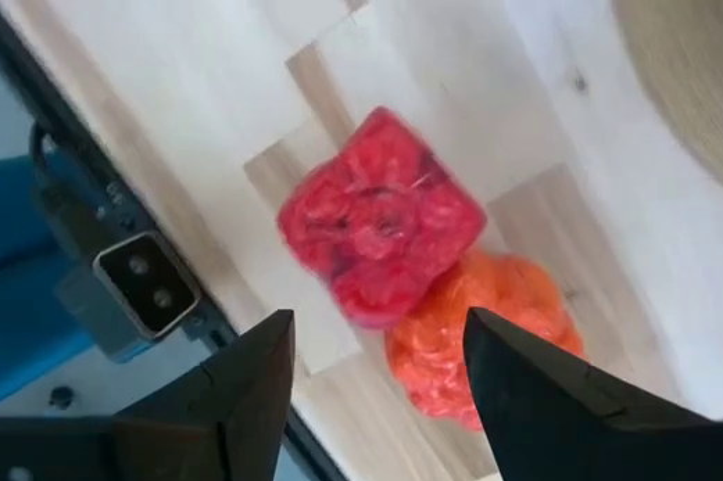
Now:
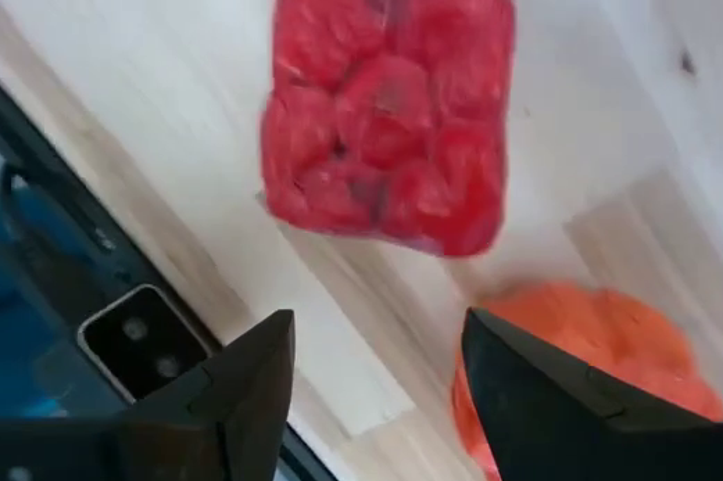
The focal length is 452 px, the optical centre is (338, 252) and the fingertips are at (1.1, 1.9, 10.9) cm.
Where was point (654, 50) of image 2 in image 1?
[553, 66]
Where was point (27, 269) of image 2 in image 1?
[52, 211]
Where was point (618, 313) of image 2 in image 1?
[513, 271]
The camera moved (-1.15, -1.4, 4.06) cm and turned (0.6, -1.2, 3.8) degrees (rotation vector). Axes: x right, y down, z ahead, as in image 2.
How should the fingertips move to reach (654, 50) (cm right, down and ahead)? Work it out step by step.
Match in image 1: (553, 66)
Lens distortion: small
Corrected for the turn = (553, 66) rotated by (-0.6, 1.2, -3.8) degrees = (551, 55)
Shift in x = 551 - 654 = -103 px
Pixels from centre = 551 - 338 = 213 px
Depth = (focal length × move right - pixels from centre × move ahead) / shift = (452 × (-1.15) - 213 × 4.06) / (-103) = (-519.8 - 864.78) / (-103) = -1384.58 / (-103) = 13.4 cm
Right of the camera ≈ 9.5 cm
Down from the camera ≈ -6.1 cm
From the fingertips = (right, down, depth) - fingertips = (9.5, -6.1, 13.4) - (1.1, 1.9, 10.9) = (8.4, -8.0, 2.5) cm
Is that point where the fingertips would close? no
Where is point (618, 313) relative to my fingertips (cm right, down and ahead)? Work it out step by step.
Match in image 1: (513, 271)
Lens distortion: small
Corrected for the turn = (513, 271) rotated by (-0.6, 1.2, -3.8) degrees = (525, 264)
Shift in x = 525 - 618 = -93 px
Pixels from centre = 525 - 338 = 187 px
Depth = (focal length × move right - pixels from centre × move ahead) / shift = (452 × (-1.15) - 187 × 4.06) / (-93) = (-519.8 - 759.22) / (-93) = -1279.02 / (-93) = 13.8 cm
Right of the camera = (x - centre x) × depth / focal length = (618 - 338) × 13.8 / 452 = 8.5 cm
Down from the camera = (y - centre y) × depth / focal length = (313 - 252) × 13.8 / 452 = 1.9 cm
From the fingertips = (right, down, depth) - fingertips = (8.5, 1.9, 13.8) - (1.1, 1.9, 10.9) = (7.4, 0.0, 2.9) cm
Is that point where the fingertips would close? no
